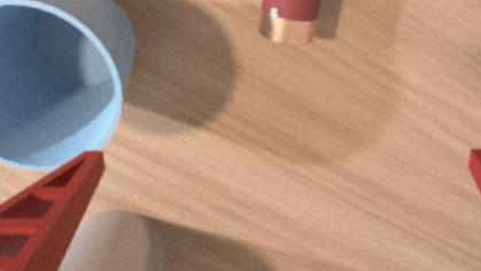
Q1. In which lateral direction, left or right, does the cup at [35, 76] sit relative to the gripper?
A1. Left, I think.

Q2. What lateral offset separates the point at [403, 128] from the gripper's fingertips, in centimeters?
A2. I'd say 7.6 centimeters to the right.

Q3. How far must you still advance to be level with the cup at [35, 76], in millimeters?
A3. About 201 millimeters.

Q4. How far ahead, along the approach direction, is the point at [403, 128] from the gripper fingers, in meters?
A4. About 0.216 meters.

